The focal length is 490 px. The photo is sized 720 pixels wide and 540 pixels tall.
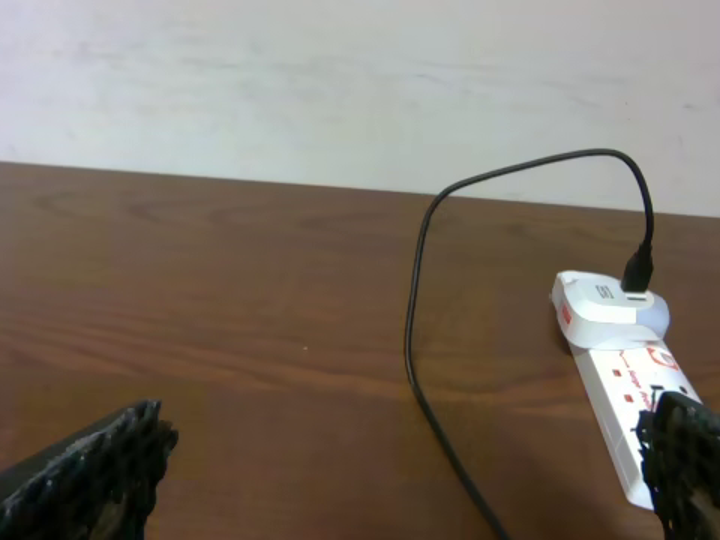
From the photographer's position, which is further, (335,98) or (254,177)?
(254,177)

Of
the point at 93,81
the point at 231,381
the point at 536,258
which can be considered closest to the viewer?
the point at 231,381

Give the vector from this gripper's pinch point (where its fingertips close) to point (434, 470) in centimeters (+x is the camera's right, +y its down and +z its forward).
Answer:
(3.6, 8.0, 18.0)

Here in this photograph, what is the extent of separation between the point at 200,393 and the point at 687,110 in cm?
57.6

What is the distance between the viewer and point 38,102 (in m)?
0.612

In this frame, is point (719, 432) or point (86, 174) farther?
point (86, 174)

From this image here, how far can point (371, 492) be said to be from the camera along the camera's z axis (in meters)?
0.263

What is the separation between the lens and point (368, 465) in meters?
0.276

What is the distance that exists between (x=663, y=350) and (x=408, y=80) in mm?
381

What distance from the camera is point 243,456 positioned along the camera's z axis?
0.283 meters

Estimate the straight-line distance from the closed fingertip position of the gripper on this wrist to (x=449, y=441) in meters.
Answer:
0.213

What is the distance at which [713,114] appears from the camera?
1.706 ft

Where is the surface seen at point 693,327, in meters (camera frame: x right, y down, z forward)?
(0.286, 0.050, 0.395)

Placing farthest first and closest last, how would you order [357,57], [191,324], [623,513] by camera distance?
[357,57] → [191,324] → [623,513]

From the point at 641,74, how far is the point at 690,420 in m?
0.558

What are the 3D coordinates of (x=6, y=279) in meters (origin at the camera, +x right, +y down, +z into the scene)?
(-0.308, 0.009, 0.446)

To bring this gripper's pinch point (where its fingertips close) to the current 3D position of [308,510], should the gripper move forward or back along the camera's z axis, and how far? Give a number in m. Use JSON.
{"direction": "forward", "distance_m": 0.160}

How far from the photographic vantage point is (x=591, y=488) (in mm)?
265

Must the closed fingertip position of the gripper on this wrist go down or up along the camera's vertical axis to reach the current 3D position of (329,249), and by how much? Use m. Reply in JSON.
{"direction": "up", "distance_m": 0.054}

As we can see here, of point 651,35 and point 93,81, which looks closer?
point 651,35

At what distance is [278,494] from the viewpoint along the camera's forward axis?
26.3cm

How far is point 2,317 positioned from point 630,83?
2.103 feet

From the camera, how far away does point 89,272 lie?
455mm

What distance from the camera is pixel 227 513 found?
0.254 m

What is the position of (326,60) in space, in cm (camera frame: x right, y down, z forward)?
(-3.7, -23.3, 54.4)

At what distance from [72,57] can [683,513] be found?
2.270 ft

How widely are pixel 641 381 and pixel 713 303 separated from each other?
7.72 inches
